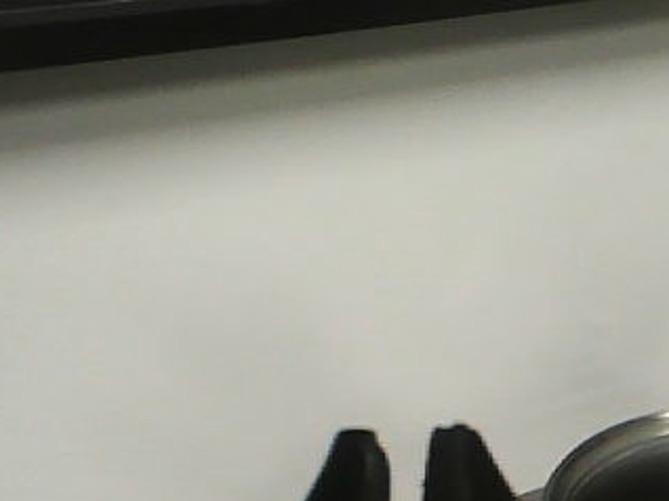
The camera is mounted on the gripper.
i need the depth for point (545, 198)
Approximately 57.1 cm.
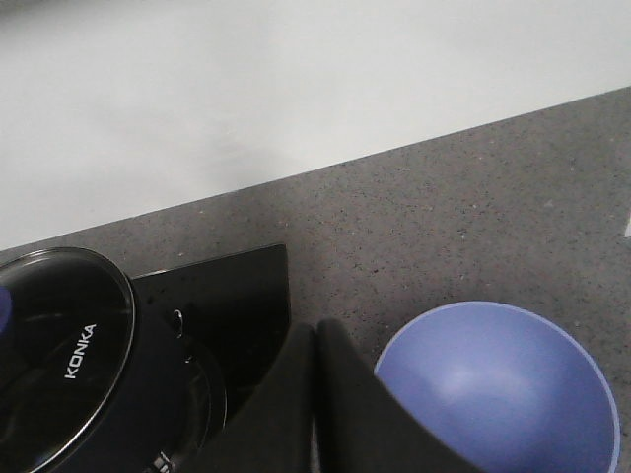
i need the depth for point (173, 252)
Approximately 56.7 cm.
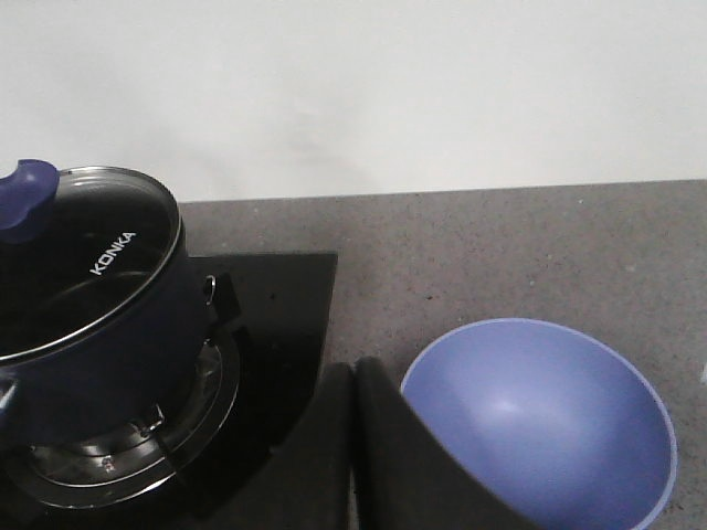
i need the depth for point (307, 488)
Approximately 6.9 cm.
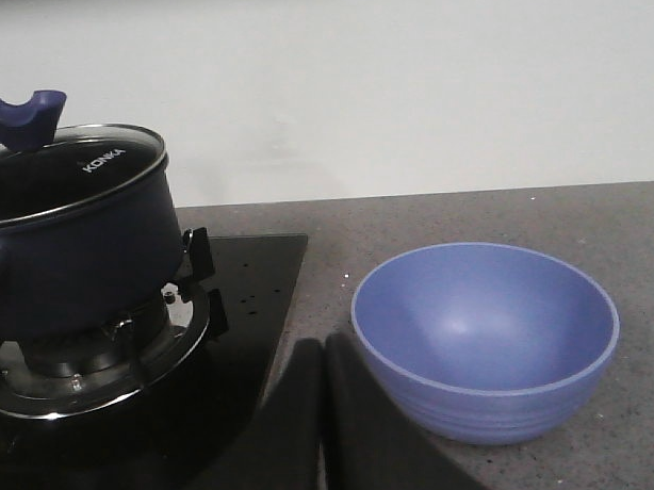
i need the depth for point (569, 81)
Approximately 57.7 cm.
